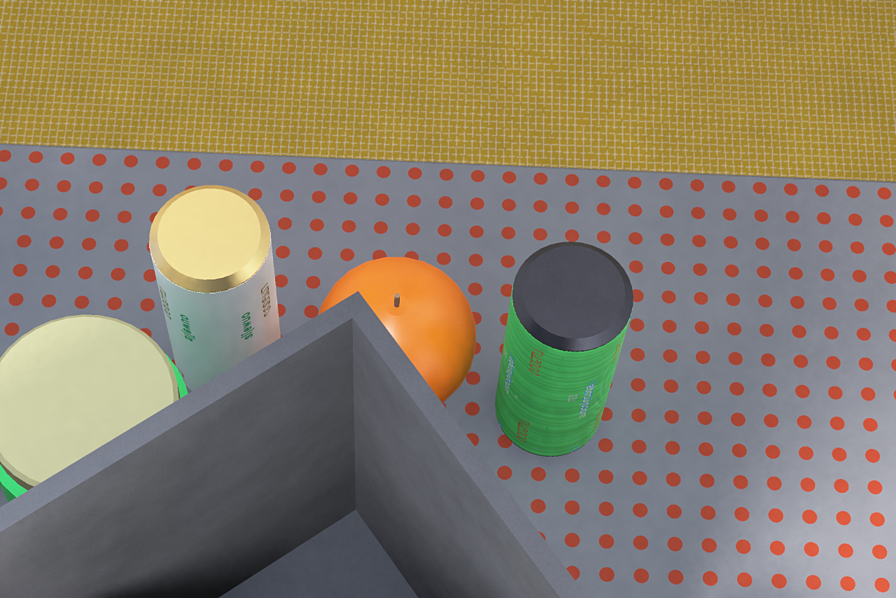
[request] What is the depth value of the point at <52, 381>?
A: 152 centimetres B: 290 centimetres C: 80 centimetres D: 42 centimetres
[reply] C
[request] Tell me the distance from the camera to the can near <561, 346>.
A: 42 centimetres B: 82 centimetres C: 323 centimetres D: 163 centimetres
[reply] B
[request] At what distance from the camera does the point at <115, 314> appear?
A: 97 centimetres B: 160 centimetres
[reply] A
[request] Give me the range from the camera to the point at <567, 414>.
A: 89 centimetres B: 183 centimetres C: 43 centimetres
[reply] A
